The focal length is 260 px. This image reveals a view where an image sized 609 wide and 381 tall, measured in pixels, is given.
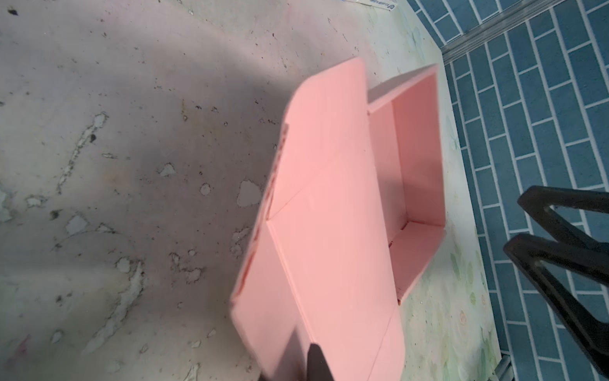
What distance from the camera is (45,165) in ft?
0.357

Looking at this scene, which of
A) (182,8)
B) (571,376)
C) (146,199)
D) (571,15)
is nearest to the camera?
(146,199)

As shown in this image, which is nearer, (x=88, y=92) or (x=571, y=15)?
(x=88, y=92)

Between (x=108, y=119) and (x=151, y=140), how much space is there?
0.069ft

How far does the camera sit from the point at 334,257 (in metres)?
0.123

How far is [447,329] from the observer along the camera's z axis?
382mm

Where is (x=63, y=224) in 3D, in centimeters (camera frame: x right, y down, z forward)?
(-10.5, 1.4, 10.8)

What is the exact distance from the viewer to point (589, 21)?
611 millimetres

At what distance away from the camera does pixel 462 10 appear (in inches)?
27.00

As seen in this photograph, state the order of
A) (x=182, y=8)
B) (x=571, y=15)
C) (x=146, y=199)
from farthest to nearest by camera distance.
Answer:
(x=571, y=15), (x=182, y=8), (x=146, y=199)

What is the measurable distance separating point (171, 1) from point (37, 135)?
0.115 meters

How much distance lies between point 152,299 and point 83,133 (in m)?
0.082

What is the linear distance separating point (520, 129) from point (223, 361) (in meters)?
0.796

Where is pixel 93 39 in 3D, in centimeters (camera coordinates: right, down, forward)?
(-10.9, -7.3, 13.5)

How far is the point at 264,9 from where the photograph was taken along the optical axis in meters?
0.240

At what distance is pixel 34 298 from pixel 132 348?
1.72 inches

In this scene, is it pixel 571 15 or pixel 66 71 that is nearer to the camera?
pixel 66 71

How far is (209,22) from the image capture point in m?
0.192

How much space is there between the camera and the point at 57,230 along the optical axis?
10.6cm

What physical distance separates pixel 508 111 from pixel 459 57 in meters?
0.207

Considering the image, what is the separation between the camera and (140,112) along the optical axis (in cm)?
14.3

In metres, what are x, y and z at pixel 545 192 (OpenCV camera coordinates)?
(0.151, 0.002, 0.173)

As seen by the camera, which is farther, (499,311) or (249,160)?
(499,311)
